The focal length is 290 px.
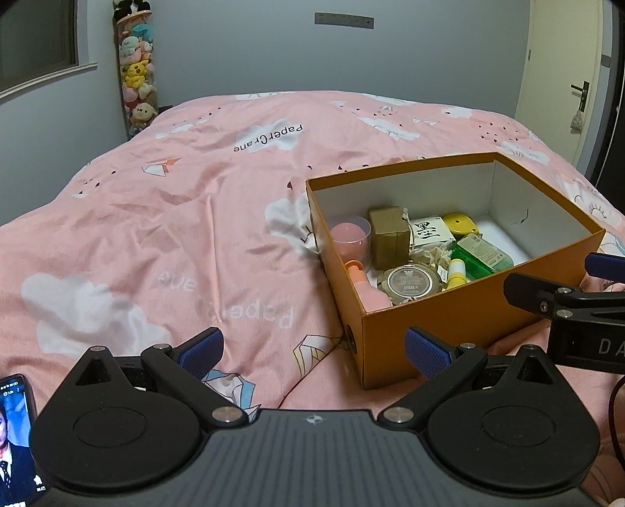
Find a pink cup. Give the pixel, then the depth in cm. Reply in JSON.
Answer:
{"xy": [350, 237], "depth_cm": 35.0}

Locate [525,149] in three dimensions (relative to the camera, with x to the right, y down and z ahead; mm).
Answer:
(772, -402, 800)

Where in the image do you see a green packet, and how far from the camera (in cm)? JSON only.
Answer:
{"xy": [484, 254], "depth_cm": 32.0}

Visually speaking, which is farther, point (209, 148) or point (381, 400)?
point (209, 148)

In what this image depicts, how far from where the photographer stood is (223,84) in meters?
1.779

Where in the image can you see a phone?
(16, 437)

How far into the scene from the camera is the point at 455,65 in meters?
1.752

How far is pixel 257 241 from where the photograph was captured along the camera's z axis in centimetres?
35.6

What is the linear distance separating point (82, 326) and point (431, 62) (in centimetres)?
249.2

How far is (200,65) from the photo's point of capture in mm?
1651

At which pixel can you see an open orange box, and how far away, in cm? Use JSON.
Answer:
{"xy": [449, 332], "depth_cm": 20.3}

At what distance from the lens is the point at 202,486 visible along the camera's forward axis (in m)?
0.035

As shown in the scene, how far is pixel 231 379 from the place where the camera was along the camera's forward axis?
0.245 meters

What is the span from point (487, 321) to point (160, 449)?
243 millimetres

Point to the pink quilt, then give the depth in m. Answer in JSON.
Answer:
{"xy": [176, 218], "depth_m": 0.346}

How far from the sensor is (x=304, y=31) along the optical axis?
1.590m

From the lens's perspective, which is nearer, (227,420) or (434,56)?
(227,420)

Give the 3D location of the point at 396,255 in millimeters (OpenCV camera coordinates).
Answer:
(101, -5, 348)

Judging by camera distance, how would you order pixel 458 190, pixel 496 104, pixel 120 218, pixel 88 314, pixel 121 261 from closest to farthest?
pixel 88 314
pixel 121 261
pixel 120 218
pixel 458 190
pixel 496 104

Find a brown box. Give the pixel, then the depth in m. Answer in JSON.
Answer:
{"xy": [389, 238], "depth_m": 0.336}

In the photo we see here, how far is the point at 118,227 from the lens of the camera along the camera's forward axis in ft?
0.959

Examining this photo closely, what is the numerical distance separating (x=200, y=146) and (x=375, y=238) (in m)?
0.519

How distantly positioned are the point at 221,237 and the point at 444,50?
2377mm
